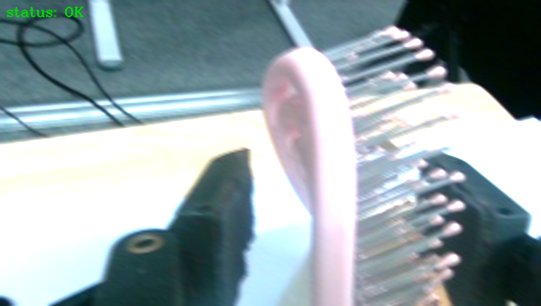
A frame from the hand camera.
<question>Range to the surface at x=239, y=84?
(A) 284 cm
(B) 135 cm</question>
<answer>(B)</answer>
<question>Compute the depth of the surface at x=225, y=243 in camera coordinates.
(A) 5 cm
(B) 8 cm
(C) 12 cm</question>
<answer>(B)</answer>
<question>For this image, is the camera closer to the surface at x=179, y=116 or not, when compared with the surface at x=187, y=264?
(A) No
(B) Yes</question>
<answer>(A)</answer>
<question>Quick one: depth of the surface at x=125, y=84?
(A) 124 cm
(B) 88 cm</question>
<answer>(A)</answer>
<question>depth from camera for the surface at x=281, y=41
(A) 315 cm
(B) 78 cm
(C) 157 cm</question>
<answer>(C)</answer>
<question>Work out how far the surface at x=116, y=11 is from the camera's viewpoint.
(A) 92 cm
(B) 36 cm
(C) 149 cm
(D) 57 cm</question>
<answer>(C)</answer>
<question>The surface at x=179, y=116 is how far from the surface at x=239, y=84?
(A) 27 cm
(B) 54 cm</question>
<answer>(A)</answer>
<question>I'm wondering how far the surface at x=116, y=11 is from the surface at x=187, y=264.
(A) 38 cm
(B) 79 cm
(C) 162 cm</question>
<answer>(C)</answer>
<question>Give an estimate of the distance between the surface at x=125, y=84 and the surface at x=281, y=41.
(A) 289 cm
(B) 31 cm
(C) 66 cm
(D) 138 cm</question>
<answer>(C)</answer>
